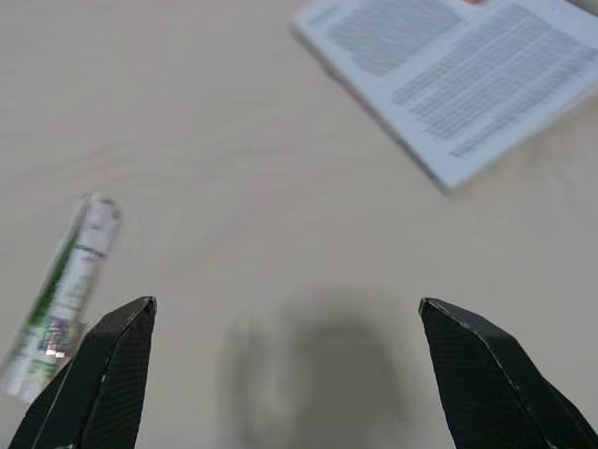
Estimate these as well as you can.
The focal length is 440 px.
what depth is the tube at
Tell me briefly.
The camera is separated from the tube by 11.8 in.
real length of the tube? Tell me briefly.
Lengthwise, the tube comes in at around 5.6 in.
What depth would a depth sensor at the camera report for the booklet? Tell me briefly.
The booklet has a depth from the camera of 11.8 in.
